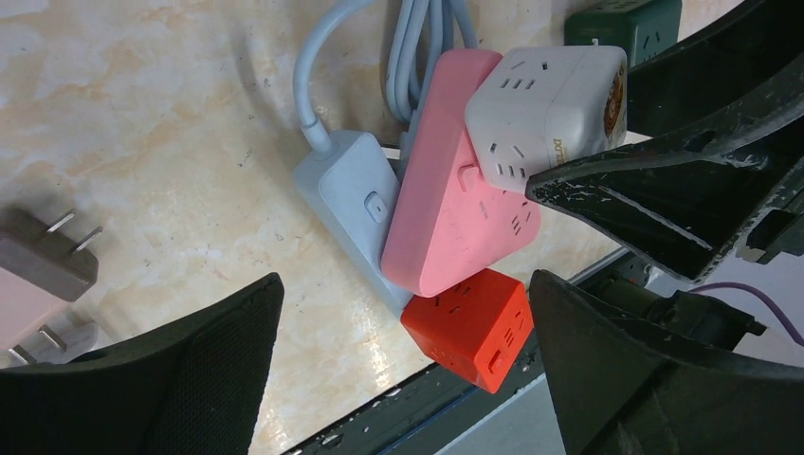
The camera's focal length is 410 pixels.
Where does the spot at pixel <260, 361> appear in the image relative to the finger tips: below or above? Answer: below
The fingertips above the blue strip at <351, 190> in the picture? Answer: no
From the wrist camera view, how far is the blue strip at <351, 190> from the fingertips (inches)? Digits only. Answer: 3
